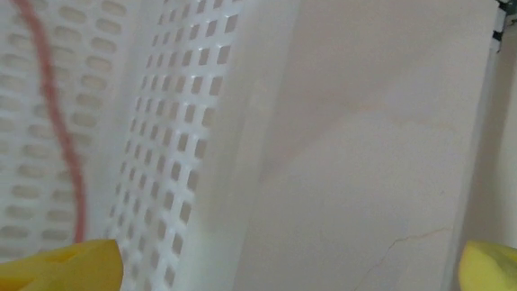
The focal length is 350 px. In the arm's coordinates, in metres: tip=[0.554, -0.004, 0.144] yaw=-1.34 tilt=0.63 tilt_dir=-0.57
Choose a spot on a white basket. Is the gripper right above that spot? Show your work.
White basket: pixel (168, 41)
Where the gripper would land: (193, 183)
Offset right in the picture: about -0.020 m
Offset up in the picture: about 0.069 m
Picture right, in the arm's axes = (cos(yaw), sin(yaw)) = (cos(-1.34), sin(-1.34)) = (0.229, -0.973)
Picture up, in the arm's axes = (-sin(yaw), cos(yaw)) = (0.973, 0.229)
Move = offset right * picture right + offset up * picture up = -0.020 * (0.229, -0.973) + 0.069 * (0.973, 0.229) = (0.063, 0.035) m
Goal = tip + move = (0.554, -0.004) + (0.063, 0.035) = (0.617, 0.031) m
Length of the move = sqrt(0.063^2 + 0.035^2) = 0.072 m
Lined up (within 0.02 m)? 0.072 >= 0.02, so no
